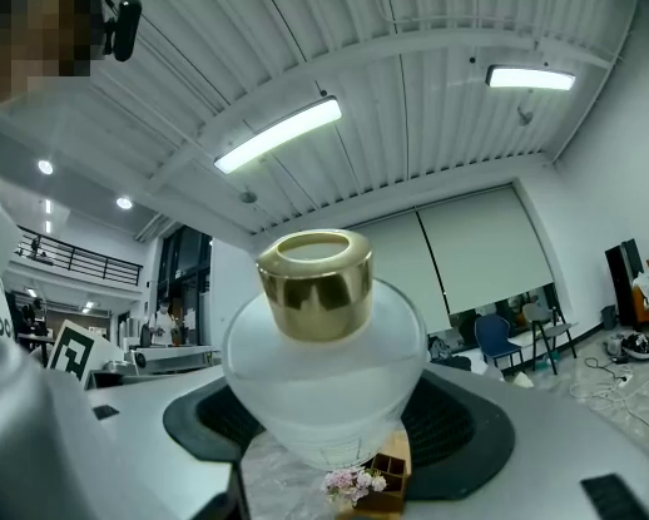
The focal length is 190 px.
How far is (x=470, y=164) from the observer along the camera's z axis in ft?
7.73

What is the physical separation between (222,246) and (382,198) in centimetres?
354.6

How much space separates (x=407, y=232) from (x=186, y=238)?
6.35 m

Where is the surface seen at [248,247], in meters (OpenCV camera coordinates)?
(-1.483, -0.250, 3.549)

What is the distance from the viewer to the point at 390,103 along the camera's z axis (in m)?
1.51

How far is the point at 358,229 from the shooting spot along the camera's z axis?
3.12m

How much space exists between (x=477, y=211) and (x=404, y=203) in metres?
1.22

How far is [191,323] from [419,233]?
18.176 feet

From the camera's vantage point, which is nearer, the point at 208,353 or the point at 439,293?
the point at 439,293

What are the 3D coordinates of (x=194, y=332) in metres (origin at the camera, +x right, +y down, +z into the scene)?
(-3.282, 1.808, 4.041)

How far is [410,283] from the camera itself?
8.396 ft

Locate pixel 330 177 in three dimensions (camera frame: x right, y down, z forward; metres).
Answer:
(0.074, -1.138, 2.475)

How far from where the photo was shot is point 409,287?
254.9cm

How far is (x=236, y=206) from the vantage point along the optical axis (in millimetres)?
2718

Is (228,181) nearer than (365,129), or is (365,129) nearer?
(365,129)

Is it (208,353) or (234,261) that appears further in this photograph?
(234,261)

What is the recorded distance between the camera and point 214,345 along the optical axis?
3.38 m

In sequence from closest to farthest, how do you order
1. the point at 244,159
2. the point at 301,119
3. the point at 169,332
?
the point at 301,119, the point at 244,159, the point at 169,332

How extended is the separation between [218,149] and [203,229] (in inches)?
52.26

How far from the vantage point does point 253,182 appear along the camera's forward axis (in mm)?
2331

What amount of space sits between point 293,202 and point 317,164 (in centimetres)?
82.7

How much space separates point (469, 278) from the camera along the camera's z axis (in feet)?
7.36

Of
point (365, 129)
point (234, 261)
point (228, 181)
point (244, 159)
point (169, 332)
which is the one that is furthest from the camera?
point (234, 261)
